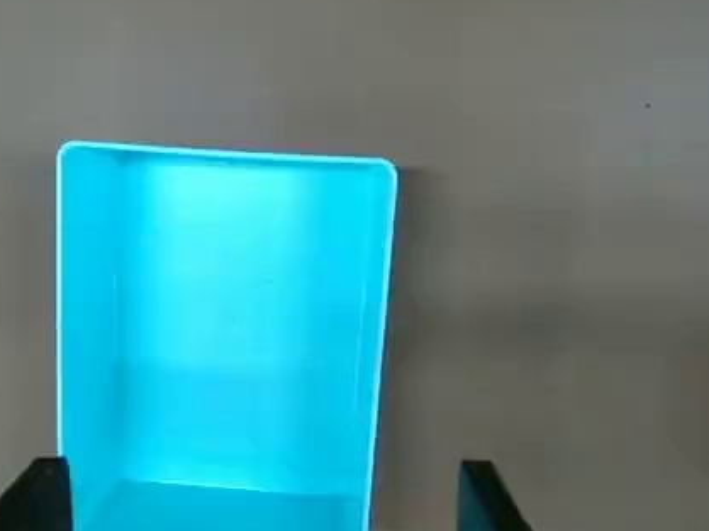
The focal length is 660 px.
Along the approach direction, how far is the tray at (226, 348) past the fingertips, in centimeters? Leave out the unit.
41.8
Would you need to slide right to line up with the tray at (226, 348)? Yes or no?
No.
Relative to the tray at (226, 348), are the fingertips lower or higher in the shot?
Lower.
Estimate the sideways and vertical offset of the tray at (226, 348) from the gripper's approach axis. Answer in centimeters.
6.7 left, 8.4 down
